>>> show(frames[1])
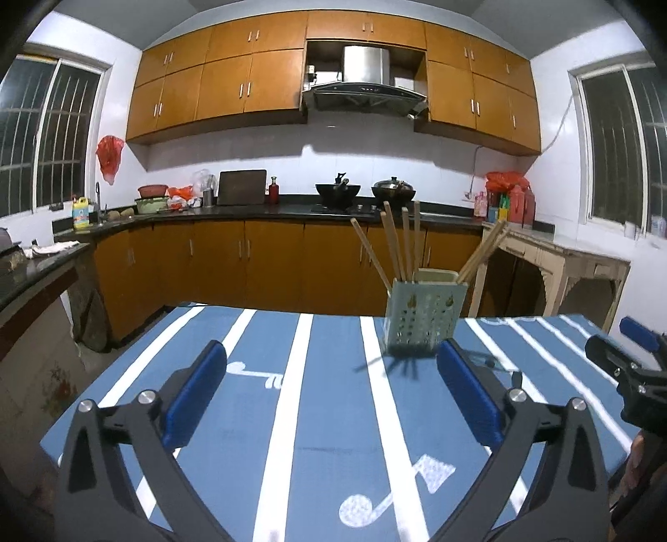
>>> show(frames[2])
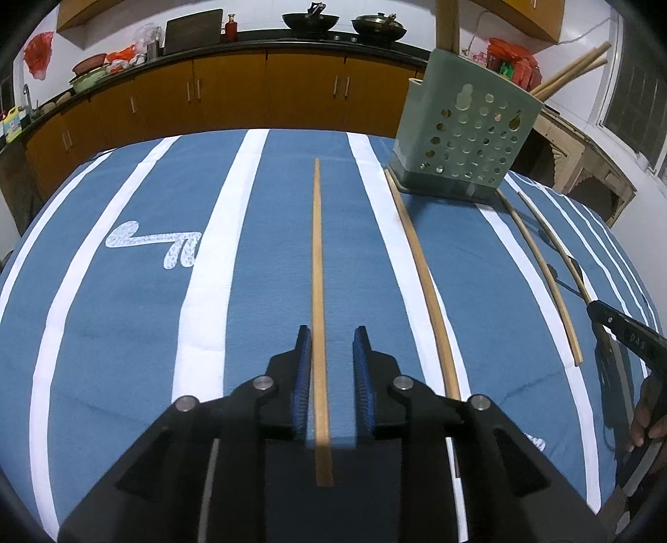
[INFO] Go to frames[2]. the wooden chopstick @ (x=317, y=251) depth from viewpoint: 17 cm
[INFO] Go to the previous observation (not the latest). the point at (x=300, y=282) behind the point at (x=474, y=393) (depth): 157 cm
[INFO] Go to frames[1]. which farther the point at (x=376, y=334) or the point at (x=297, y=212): The point at (x=297, y=212)
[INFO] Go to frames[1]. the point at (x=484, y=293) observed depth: 166 cm
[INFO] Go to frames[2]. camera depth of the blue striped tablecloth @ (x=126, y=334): 11 cm
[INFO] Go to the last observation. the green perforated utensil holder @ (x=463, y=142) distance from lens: 19 cm
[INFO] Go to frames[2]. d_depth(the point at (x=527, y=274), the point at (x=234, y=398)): 12 cm
